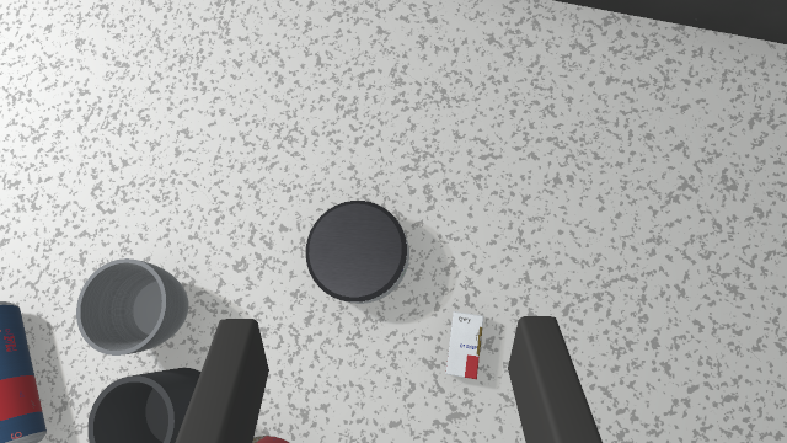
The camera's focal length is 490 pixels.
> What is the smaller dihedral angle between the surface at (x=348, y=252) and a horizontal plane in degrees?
0 deg
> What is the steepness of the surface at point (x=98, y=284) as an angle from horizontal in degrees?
87 deg
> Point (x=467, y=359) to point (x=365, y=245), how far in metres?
0.123 metres
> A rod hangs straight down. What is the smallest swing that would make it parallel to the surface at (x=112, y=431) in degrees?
0 deg
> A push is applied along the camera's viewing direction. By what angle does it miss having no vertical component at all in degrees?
77 deg
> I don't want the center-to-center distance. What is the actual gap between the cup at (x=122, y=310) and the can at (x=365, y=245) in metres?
0.108 metres
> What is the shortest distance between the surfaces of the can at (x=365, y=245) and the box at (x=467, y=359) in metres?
0.051 metres
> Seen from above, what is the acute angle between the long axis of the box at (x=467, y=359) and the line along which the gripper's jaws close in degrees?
81 deg
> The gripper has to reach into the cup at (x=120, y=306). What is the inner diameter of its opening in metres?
0.068 metres
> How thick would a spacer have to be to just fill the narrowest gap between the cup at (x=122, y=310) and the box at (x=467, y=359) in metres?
0.222 metres
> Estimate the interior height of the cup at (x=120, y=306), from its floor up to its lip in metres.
0.052 metres
